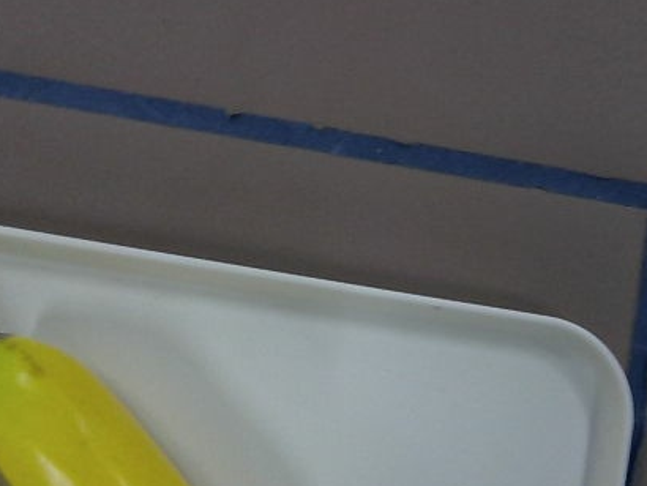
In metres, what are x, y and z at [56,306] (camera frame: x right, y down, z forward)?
(-0.094, 0.023, 0.269)

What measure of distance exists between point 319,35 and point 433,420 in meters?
0.15

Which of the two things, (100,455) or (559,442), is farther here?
(559,442)

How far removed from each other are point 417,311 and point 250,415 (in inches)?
2.74

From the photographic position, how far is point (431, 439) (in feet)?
0.84

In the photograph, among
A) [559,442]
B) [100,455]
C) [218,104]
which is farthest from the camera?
[218,104]

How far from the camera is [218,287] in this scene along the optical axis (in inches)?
10.47

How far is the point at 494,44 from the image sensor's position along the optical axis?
0.915 ft

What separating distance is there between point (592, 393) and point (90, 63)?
0.720ft

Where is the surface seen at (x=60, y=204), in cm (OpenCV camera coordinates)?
(-9.4, -1.4, 27.6)

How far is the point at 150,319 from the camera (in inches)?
10.51

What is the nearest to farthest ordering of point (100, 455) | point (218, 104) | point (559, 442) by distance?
point (100, 455), point (559, 442), point (218, 104)

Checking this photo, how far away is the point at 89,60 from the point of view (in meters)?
0.28

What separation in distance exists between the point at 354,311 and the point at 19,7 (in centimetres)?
16.7

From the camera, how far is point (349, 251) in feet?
0.89

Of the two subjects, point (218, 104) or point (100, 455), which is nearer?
point (100, 455)

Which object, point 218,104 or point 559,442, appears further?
point 218,104

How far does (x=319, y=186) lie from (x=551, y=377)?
0.11 metres

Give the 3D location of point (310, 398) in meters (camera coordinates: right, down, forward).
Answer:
(-0.005, 0.055, 0.261)

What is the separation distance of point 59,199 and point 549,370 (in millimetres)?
188

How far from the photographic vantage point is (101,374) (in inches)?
10.46

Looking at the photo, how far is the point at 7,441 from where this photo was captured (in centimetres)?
23.6

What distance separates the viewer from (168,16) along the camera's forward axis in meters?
0.28
